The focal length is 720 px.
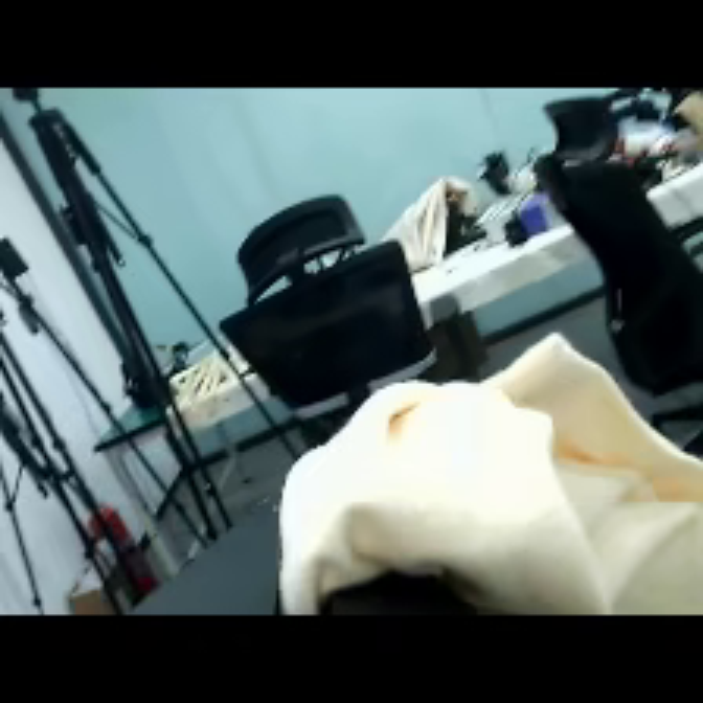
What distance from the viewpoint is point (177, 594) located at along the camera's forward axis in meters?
0.137
